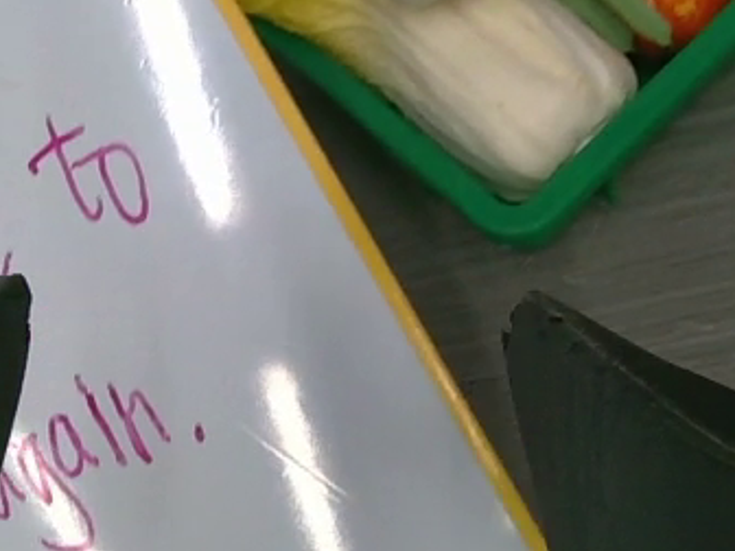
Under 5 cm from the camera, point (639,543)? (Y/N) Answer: N
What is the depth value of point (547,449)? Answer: 13.2 cm
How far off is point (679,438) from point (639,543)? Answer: 1.7 cm
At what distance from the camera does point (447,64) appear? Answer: 32.0 cm
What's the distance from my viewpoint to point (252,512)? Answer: 29.1 cm
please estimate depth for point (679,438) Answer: 9.2 cm
